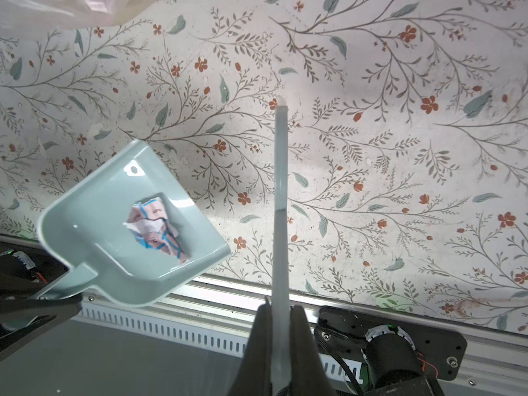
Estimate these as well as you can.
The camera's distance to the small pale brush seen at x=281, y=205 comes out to 14 cm.
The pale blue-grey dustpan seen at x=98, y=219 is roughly 15 cm across.
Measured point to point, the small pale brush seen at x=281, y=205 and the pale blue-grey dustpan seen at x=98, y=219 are 18 cm apart.
